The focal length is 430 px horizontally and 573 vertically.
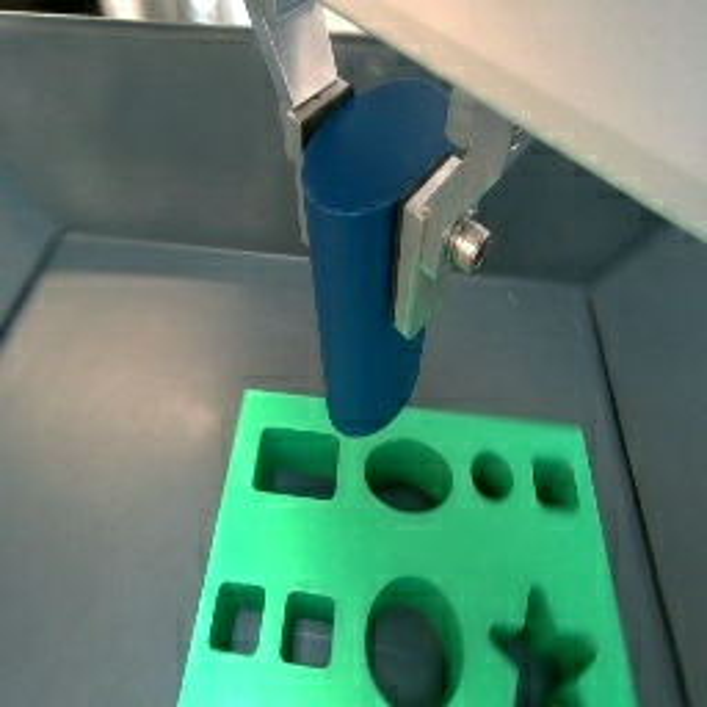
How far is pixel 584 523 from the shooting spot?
259mm

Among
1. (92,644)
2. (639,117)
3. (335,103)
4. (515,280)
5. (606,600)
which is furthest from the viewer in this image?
(515,280)

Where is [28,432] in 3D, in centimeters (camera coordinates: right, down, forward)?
(-25.3, 4.7, 34.0)

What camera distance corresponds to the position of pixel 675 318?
31.2cm

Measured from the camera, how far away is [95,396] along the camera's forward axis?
356mm

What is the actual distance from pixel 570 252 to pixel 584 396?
10.3 cm

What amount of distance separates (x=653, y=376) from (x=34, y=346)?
512 mm

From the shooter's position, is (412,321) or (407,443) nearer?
(412,321)

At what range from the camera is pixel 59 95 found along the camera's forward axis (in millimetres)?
365

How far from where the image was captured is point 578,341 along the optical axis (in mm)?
387

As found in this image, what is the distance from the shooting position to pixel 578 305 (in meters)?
0.407

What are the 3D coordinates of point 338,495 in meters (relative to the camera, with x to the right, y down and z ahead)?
(-0.004, 0.066, 0.266)

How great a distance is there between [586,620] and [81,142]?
1.562 ft

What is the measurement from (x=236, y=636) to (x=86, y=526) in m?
0.130

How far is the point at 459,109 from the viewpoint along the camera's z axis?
0.100 m

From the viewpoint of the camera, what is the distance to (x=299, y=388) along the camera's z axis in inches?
14.20

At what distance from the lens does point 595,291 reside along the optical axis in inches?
16.00

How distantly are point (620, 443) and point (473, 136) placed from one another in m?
0.319

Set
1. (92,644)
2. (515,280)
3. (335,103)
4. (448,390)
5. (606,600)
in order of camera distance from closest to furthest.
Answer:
(335,103) < (606,600) < (92,644) < (448,390) < (515,280)

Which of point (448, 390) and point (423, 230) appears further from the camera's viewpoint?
point (448, 390)

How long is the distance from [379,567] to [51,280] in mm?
380

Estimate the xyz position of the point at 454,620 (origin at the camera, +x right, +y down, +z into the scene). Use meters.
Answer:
(0.061, 0.112, 0.239)
